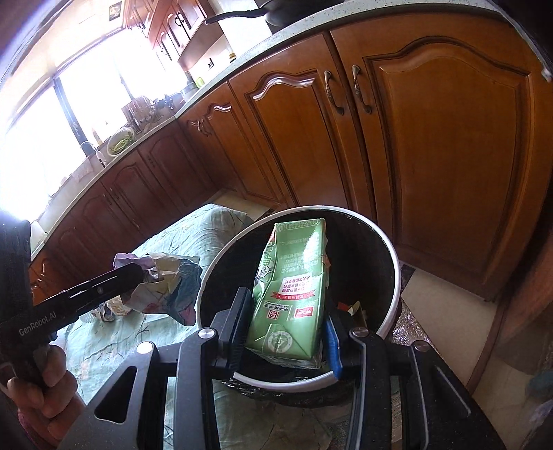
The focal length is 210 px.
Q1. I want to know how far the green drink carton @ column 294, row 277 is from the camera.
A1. About 11.4 centimeters from the camera.

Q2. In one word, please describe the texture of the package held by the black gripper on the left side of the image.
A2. Crumpled

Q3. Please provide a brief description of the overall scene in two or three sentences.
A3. The image shows a kitchen with cabinets running beneath a countertop and bright windows on the left. In the foreground, black gripper jaws hold an item over a round, dark container with a light rim. At the left edge, a person's hand is visible beside a second black gripping device.

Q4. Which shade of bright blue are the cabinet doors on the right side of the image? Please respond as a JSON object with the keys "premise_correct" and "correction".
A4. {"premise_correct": false, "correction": "The cabinet doors are not blue; they are a reddish-brown wood colour."}

